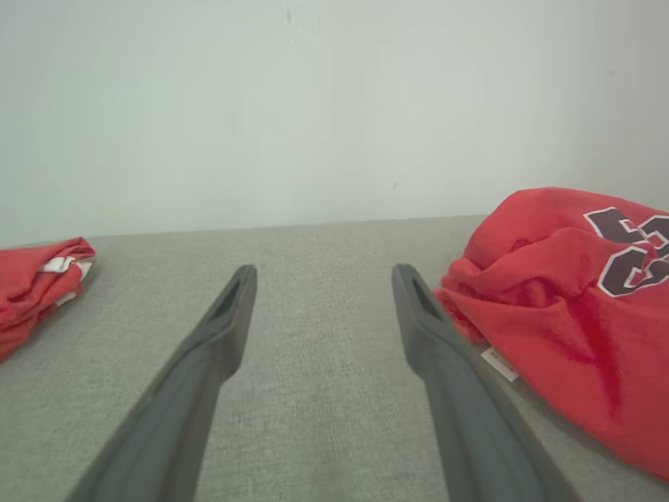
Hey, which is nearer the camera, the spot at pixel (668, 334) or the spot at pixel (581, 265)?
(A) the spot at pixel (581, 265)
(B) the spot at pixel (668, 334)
B
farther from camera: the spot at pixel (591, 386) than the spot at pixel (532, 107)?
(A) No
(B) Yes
A
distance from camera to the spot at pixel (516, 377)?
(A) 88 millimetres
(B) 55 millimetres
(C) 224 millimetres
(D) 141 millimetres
C
